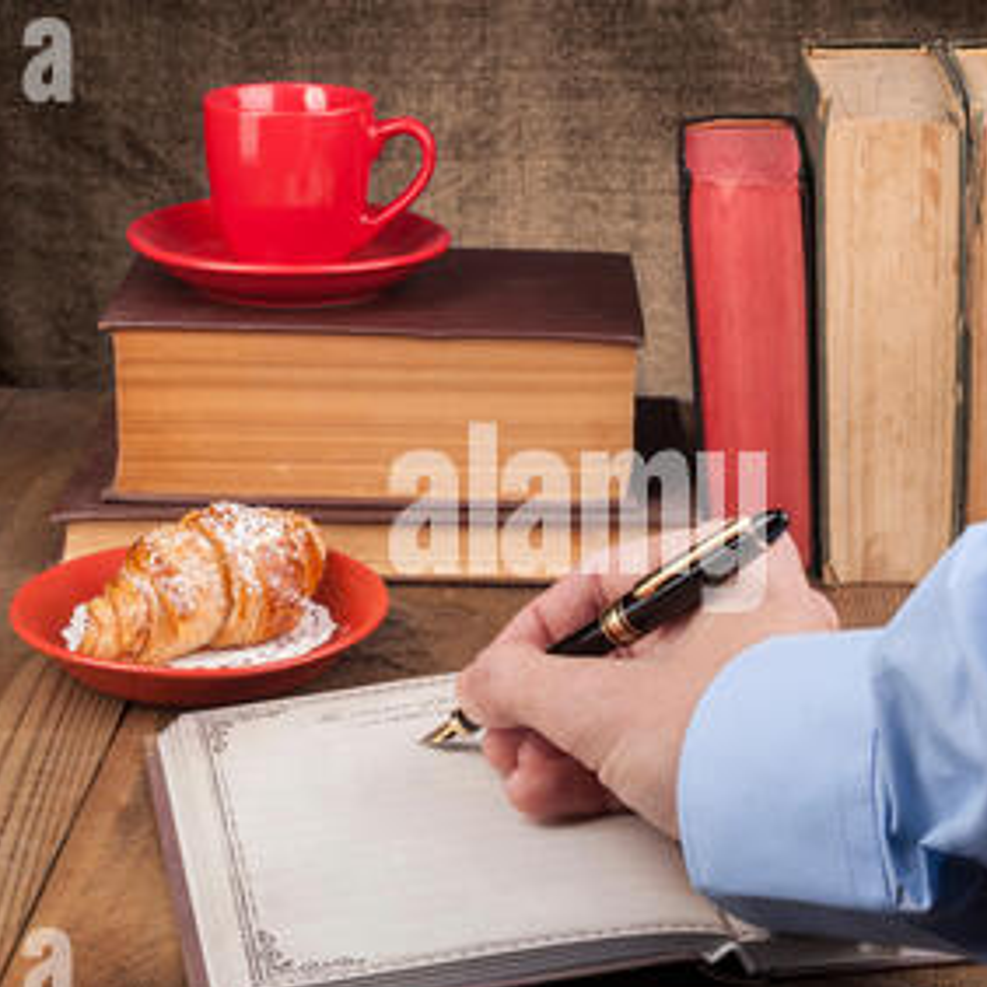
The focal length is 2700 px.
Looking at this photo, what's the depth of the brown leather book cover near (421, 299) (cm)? 108.9 centimeters
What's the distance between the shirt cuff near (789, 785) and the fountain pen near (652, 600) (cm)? 14.5 centimeters
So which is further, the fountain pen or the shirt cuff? the fountain pen
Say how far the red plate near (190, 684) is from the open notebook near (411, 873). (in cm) 14.3 centimeters
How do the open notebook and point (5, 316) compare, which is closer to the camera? the open notebook
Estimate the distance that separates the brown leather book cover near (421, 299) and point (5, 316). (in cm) 39.1 centimeters
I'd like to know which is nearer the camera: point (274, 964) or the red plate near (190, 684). point (274, 964)
